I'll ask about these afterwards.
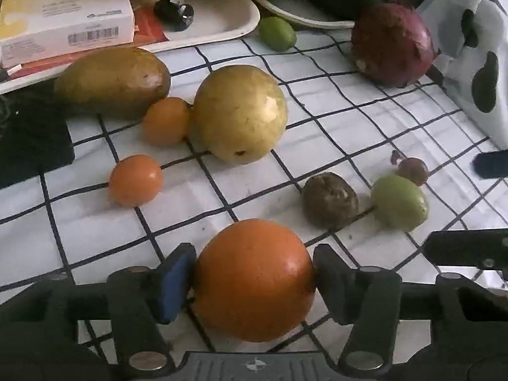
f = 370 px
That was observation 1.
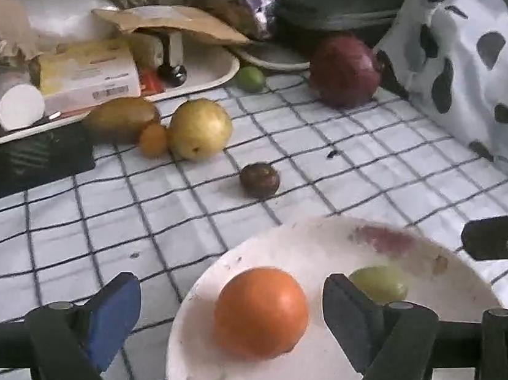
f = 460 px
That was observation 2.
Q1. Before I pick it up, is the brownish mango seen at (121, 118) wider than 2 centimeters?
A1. yes

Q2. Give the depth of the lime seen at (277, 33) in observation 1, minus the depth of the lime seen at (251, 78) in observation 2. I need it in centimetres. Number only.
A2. -19.4

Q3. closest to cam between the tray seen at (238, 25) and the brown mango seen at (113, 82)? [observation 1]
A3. brown mango

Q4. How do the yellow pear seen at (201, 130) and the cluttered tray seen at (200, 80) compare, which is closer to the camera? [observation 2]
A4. yellow pear

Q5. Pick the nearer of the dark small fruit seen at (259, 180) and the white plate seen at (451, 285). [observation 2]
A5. white plate

